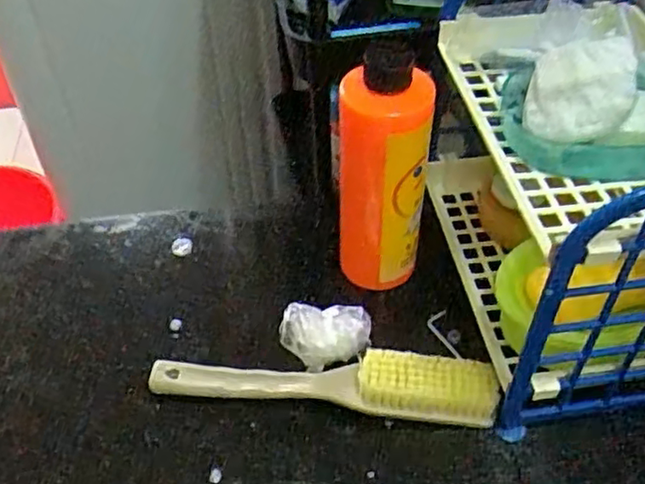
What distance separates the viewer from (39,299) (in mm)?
523

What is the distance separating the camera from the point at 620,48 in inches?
13.53

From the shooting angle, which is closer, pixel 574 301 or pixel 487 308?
pixel 574 301

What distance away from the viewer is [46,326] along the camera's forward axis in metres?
0.504

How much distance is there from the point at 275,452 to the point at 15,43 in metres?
0.823

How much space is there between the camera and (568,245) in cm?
29.9

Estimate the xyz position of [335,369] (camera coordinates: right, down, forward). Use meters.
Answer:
(0.009, 0.085, 0.444)

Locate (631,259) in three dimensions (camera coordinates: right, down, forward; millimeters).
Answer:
(144, 8, 310)

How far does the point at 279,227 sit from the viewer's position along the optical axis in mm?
555

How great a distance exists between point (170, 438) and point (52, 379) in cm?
10.3

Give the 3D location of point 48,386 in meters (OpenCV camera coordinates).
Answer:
(-0.192, 0.101, 0.467)

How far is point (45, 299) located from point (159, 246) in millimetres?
97

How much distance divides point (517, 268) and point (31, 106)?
944 millimetres

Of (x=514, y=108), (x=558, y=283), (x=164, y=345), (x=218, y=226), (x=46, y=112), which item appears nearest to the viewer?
(x=558, y=283)

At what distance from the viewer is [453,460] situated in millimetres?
415

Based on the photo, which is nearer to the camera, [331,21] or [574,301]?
[574,301]

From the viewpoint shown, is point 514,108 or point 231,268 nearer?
point 514,108

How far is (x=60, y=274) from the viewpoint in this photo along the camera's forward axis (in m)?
0.537

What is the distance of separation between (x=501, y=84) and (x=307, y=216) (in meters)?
0.200

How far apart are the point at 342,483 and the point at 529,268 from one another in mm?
177

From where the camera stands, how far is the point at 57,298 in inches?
20.60

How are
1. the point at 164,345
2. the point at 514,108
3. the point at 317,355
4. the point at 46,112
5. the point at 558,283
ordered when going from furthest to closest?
the point at 46,112
the point at 164,345
the point at 317,355
the point at 514,108
the point at 558,283

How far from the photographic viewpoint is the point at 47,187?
4.040 ft
